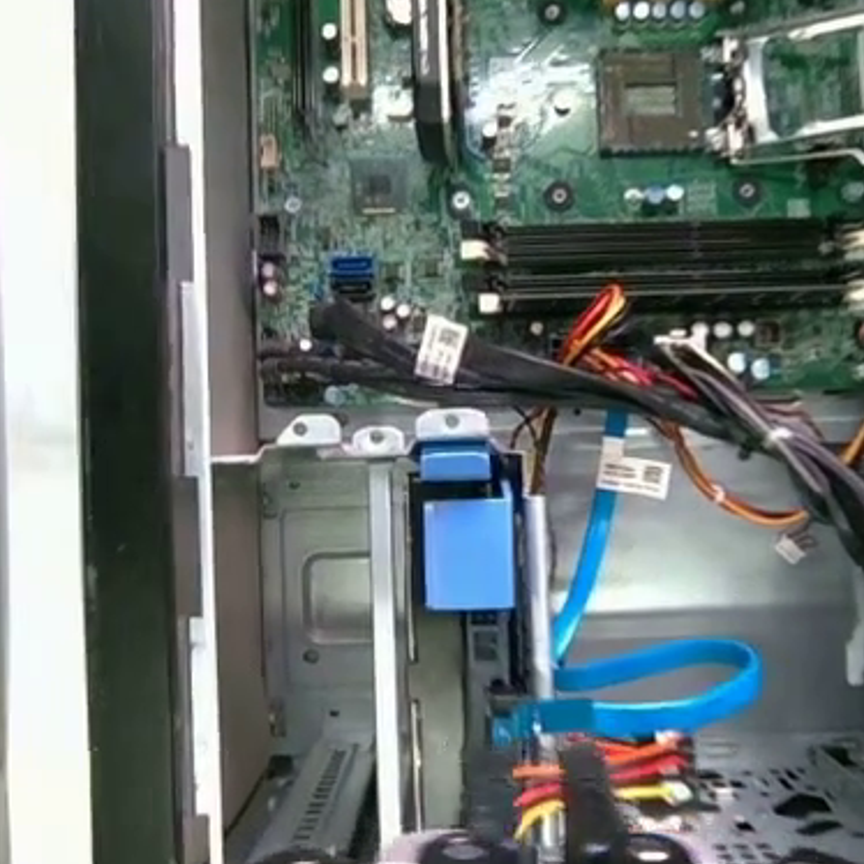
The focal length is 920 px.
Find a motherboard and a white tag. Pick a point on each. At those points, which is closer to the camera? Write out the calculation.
Motherboard: at (534, 72), depth ≈ 36.4 cm
White tag: at (442, 347), depth ≈ 28.7 cm
Depths: 28.7 < 36.4
Closer: white tag
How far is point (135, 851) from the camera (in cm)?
19.9
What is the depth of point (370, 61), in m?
0.360
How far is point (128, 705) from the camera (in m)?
0.200
